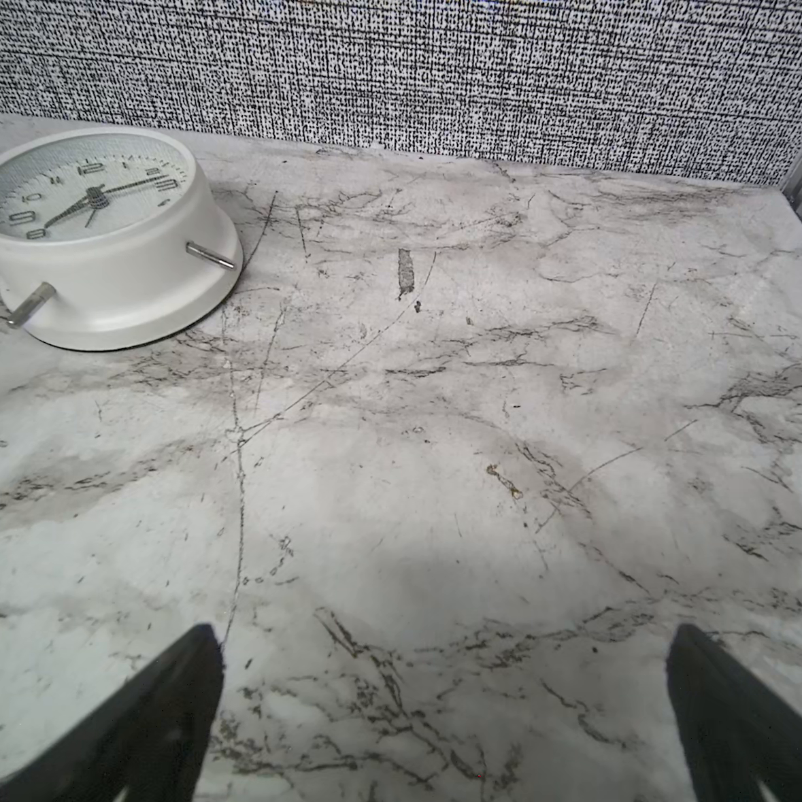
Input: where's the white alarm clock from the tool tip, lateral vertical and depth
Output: 14.2 cm to the left, 4.6 cm up, 14.6 cm forward
